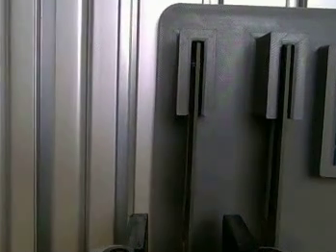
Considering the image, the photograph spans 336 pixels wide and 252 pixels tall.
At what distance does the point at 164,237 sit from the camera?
0.18 metres

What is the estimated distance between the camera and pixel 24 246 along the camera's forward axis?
0.619ft

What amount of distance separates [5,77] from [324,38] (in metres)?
0.15

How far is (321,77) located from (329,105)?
0.01 meters

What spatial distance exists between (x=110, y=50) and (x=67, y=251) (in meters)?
0.10

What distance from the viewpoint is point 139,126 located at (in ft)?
0.60

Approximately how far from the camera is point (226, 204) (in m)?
0.18

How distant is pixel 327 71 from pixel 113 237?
0.414ft

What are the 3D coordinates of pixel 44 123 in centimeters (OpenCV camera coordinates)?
(-6.1, -0.1, 18.5)

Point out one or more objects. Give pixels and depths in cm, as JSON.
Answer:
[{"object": "ram", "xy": [188, 169], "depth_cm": 17.6}, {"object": "grey holder", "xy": [228, 160], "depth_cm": 17.8}]

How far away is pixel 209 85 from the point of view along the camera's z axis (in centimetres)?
15.9

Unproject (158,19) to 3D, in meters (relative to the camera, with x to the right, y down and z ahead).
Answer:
(-0.005, -0.051, 0.179)

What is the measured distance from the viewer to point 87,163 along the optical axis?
18.6 centimetres

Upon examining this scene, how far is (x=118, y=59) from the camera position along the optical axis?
7.15 inches

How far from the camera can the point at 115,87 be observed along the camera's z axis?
7.19 inches
